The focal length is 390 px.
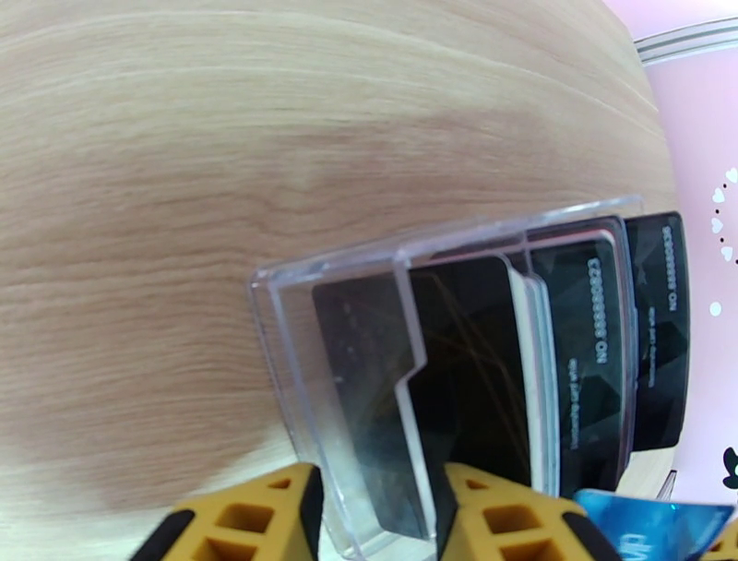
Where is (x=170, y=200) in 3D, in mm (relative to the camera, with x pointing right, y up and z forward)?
(-53, 23, 90)

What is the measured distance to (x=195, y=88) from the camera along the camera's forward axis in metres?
0.092

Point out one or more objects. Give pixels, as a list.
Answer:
- blue card [636, 531]

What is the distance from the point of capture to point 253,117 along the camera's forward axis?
0.102 metres

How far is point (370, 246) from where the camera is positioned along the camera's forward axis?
0.402ft

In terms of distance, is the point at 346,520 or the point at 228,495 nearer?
the point at 228,495

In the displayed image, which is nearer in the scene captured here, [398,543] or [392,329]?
[392,329]

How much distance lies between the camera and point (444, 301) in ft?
0.262

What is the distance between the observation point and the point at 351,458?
0.369 feet

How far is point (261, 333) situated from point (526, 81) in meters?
0.186

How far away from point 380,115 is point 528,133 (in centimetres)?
9.2

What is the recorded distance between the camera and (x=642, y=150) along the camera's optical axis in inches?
11.48

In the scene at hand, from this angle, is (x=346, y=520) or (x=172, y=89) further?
(x=346, y=520)

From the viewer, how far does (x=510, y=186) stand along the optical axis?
162mm

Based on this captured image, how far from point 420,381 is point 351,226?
0.055m

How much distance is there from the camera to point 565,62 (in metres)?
0.209

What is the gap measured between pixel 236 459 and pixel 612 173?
0.945ft

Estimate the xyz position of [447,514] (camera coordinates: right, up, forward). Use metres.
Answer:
(0.016, -0.049, 0.071)
